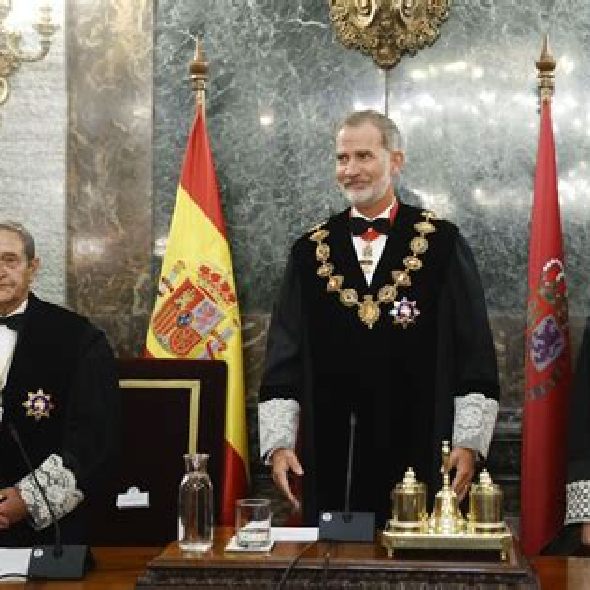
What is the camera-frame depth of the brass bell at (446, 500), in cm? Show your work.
Opposite edges: (447, 474), (446, 534)
Real span across the view ≈ 12.7 cm
Span in the image = √((447 − 446)² + (534 − 474)²) = 60 px
Focal length ≈ 1180 px
Distance from the camera = focal length × real span / span in the image = 1180 × 12.7 / 60 = 249.8 cm
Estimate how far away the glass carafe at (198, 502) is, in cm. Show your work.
Opposite edges: (196, 452), (196, 552)
Real span across the view ≈ 21.5 cm
Span in the image = 552 − 452 = 100 px
Distance from the camera = focal length × real span / span in the image = 1180 × 21.5 / 100 = 253.7 cm
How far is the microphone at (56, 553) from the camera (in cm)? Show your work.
Opposite edges: (12, 424), (32, 579)
Real span across the view ≈ 34.0 cm
Span in the image = √((32 − 12)² + (579 − 424)²) = 156 px
Distance from the camera = focal length × real span / span in the image = 1180 × 34.0 / 156 = 257.2 cm
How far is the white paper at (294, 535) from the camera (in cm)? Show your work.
Opposite edges: (270, 534), (318, 534)
Real span across the view ≈ 11.0 cm
Span in the image = 318 − 270 = 48 px
Distance from the camera = focal length × real span / span in the image = 1180 × 11.0 / 48 = 270.4 cm
